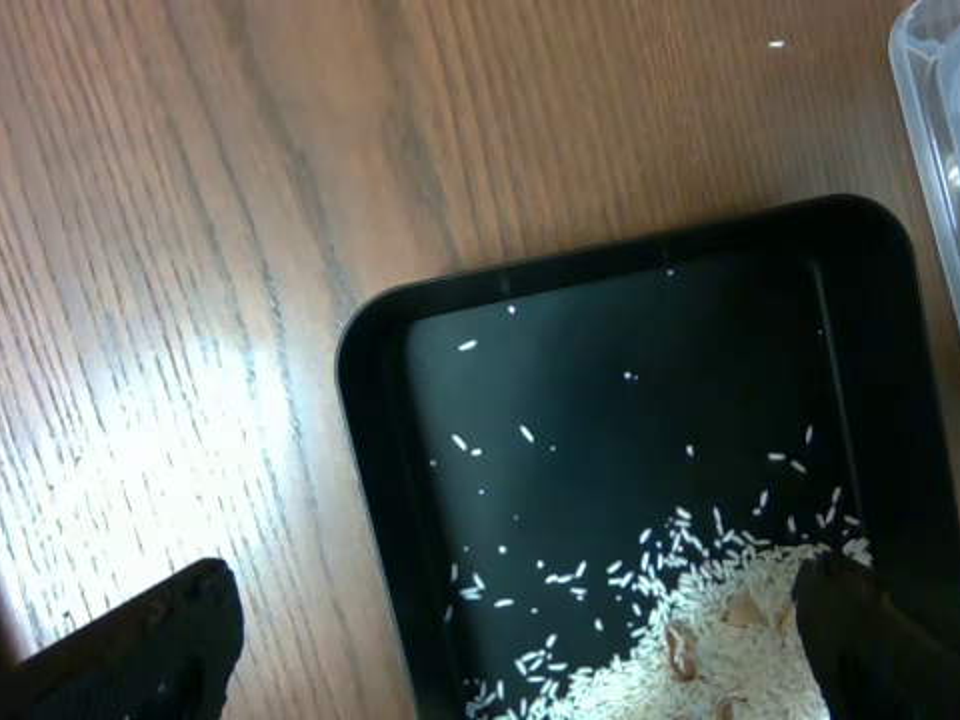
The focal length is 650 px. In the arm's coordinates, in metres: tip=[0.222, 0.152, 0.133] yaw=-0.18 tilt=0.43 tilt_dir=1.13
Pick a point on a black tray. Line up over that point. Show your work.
Black tray: pixel (757, 311)
Where the gripper would land: (466, 437)
Error right in the picture: about 0.109 m
Error up in the picture: about 0.047 m
Picture right, in the arm's axes = (cos(yaw), sin(yaw)) = (cos(-0.18), sin(-0.18)) = (0.984, -0.179)
Picture up, in the arm's axes = (-sin(yaw), cos(yaw)) = (0.179, 0.984)
Move = error right * picture right + error up * picture up = 0.109 * (0.984, -0.179) + 0.047 * (0.179, 0.984) = (0.116, 0.027) m
New position = tip + move = (0.222, 0.152) + (0.116, 0.027) = (0.338, 0.179) m
Distance to move = sqrt(0.116^2 + 0.027^2) = 0.119 m
Lined up already (within 0.02 m)? 0.119 >= 0.02, so no
